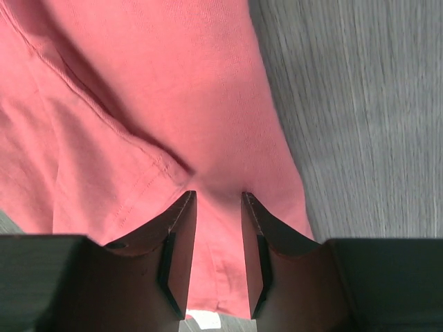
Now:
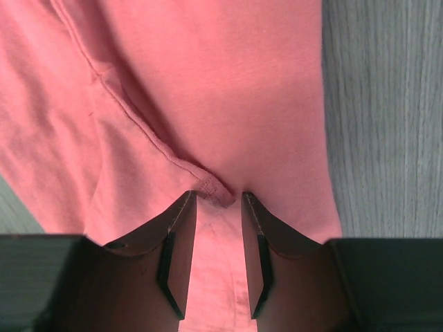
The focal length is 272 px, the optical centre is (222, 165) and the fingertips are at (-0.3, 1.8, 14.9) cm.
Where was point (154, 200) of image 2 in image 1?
[117, 177]
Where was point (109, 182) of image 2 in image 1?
[67, 160]
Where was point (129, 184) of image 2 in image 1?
[88, 161]
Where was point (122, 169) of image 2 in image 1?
[78, 146]
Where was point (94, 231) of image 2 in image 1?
[62, 215]
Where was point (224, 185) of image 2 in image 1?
[178, 162]
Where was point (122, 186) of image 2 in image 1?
[82, 163]
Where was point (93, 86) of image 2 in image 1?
[32, 62]
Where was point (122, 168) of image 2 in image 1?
[77, 145]
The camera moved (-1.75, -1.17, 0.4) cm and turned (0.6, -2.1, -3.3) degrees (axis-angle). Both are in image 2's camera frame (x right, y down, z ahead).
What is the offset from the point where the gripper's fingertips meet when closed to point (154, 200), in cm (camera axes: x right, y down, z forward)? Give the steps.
Match in image 1: (117, 177)
Lens distortion: small
With the camera's turn undone = (117, 177) rotated by (-0.6, 2.1, 3.3) degrees = (128, 174)
Shift in x = 128 - 154 = -26 px
Pixels from centre = 128 - 222 = -94 px
Depth = (focal length * move right - pixels from centre * move ahead) / shift = (272 * (-1.75) - (-94) * 0.4) / (-26) = (-476 - (-37.6)) / (-26) = -438.4 / (-26) = 16.9 cm
Right of the camera = (x - centre x) * depth / focal length = (154 - 222) * 16.9 / 272 = -4.2 cm
Down from the camera = (y - centre y) * depth / focal length = (200 - 165) * 16.9 / 272 = 2.2 cm
From the fingertips = (right, down, depth) - fingertips = (-4.2, 2.2, 16.9) - (-0.3, 1.8, 14.9) = (-3.9, 0.4, 2.0) cm
Between the fingers? maybe
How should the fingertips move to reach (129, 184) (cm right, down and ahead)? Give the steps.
Match in image 1: (88, 161)
Lens distortion: small
With the camera's turn undone = (88, 161) rotated by (-0.6, 2.1, 3.3) degrees = (101, 157)
Shift in x = 101 - 129 = -28 px
Pixels from centre = 101 - 222 = -121 px
Depth = (focal length * move right - pixels from centre * move ahead) / shift = (272 * (-1.75) - (-121) * 0.4) / (-28) = (-476 - (-48.4)) / (-28) = -427.6 / (-28) = 15.3 cm
Right of the camera = (x - centre x) * depth / focal length = (129 - 222) * 15.3 / 272 = -5.2 cm
Down from the camera = (y - centre y) * depth / focal length = (184 - 165) * 15.3 / 272 = 1.1 cm
From the fingertips = (right, down, depth) - fingertips = (-5.2, 1.1, 15.3) - (-0.3, 1.8, 14.9) = (-4.9, -0.7, 0.4) cm
Between the fingers? maybe
